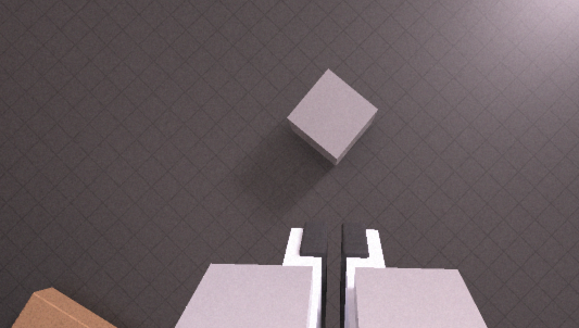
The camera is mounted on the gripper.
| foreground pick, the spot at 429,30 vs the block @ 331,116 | block @ 331,116 |
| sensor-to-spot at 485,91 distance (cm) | 32.1 |
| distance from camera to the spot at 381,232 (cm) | 31.6 |
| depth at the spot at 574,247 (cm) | 30.2 |
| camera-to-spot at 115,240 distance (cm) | 33.4 |
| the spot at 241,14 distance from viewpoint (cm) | 34.5 |
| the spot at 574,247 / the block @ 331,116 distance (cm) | 20.8 |
